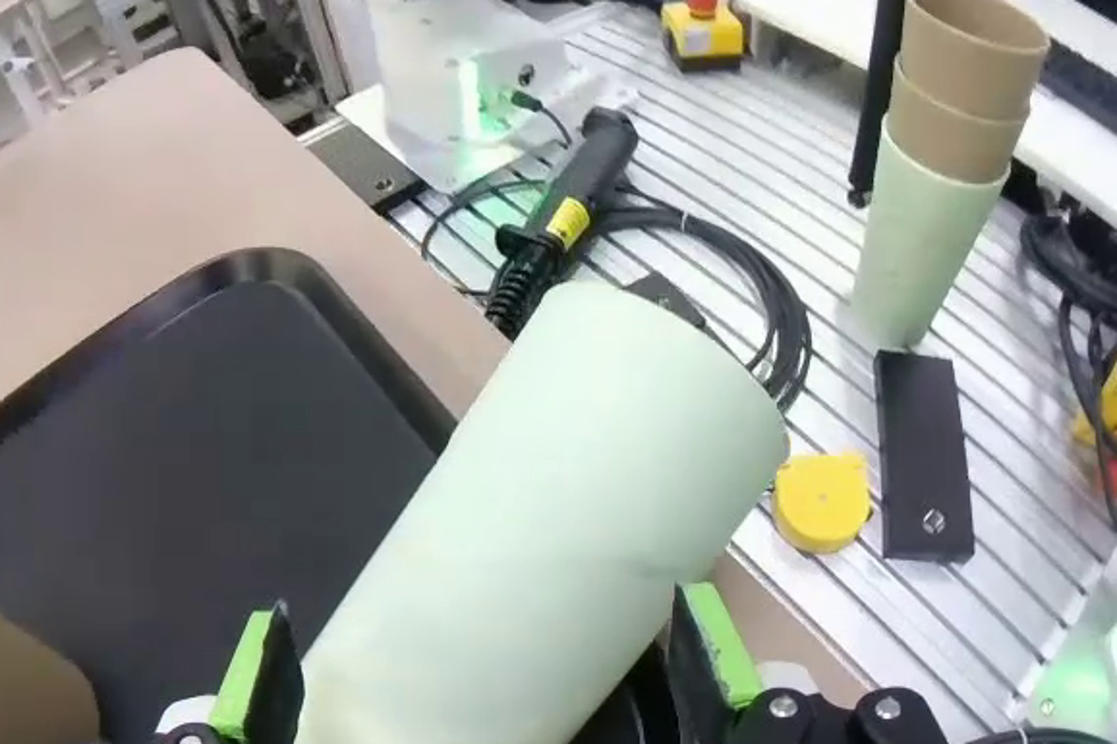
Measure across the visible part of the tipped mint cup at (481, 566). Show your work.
True span: about 7.0 cm
Opposite edges: (402, 513), (629, 667)
Span in the image = sqrt((629 - 402)^2 + (667 - 513)^2) = 274 px
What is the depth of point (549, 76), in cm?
62.6
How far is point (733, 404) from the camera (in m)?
0.159
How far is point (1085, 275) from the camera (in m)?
0.402
